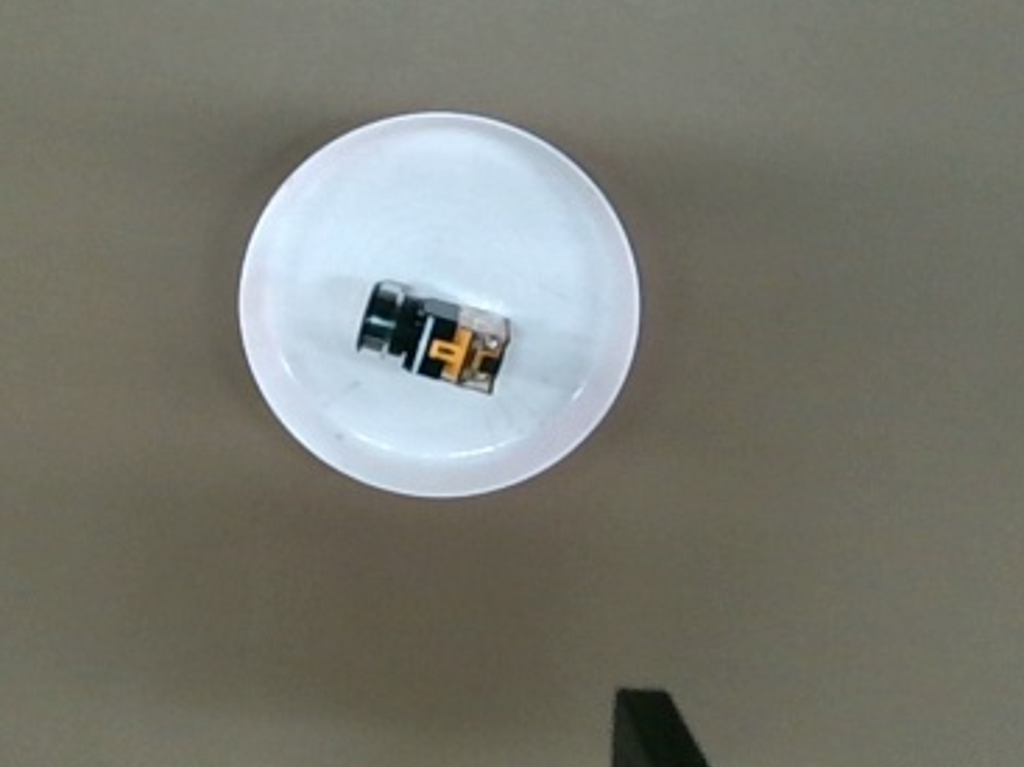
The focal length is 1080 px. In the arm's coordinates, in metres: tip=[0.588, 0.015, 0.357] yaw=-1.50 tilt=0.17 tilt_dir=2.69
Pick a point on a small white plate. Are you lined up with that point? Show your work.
Small white plate: at (456, 207)
Where the gripper would land: (412, 251)
Gap right in the picture ≈ 0.020 m
Gap up in the picture ≈ 0.022 m
Picture right, in the arm's axes = (cos(yaw), sin(yaw)) = (cos(-1.50), sin(-1.50)) = (0.071, -0.997)
Picture up, in the arm's axes = (-sin(yaw), cos(yaw)) = (0.997, 0.071)
Move = gap right × picture right + gap up × picture up = 0.020 × (0.071, -0.997) + 0.022 × (0.997, 0.071) = (0.023, -0.018) m
Target = tip + move = (0.588, 0.015) + (0.023, -0.018) = (0.611, -0.003) m
Distance to move = √(0.023² + (-0.018)²) = 0.029 m
Lined up (within 0.02 m)? 0.029 ≥ 0.02, so no
